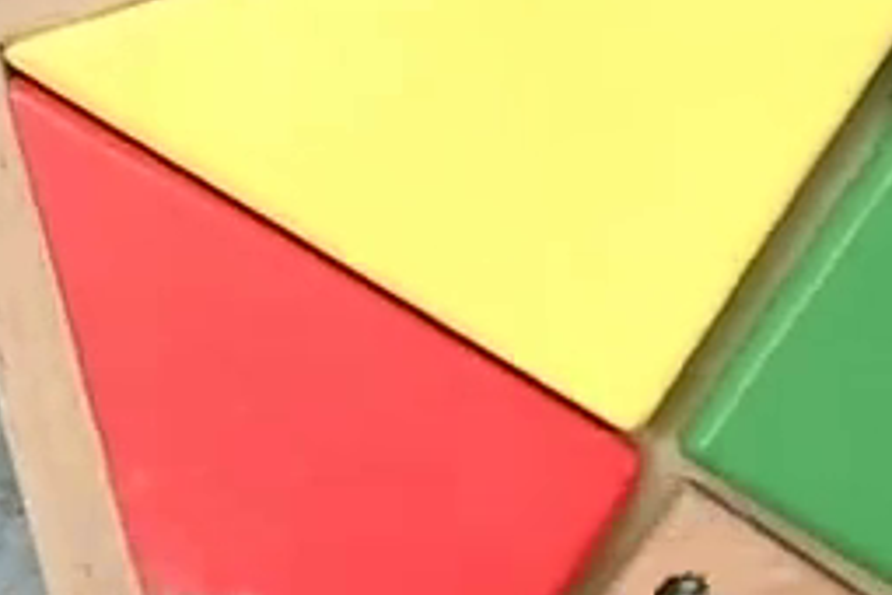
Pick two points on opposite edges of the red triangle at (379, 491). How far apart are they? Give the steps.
Physical size ~ 4.7 cm
Endpoints: (134, 557), (610, 429)
Size in pixels = sqrt((610 - 134)**2 + (557 - 429)**2) = 493 px
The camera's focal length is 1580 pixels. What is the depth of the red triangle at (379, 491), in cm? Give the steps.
Distance from the camera = focal length * physical size / size in pixels = 1580 * 4.7 / 493 = 15.1 cm
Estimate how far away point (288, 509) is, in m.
0.148
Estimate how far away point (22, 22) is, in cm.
14.7
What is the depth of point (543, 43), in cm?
13.8
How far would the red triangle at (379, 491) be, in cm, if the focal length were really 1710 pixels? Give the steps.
Distance from the camera = focal length * physical size / size in pixels = 1710 * 4.7 / 493 = 16.3 cm
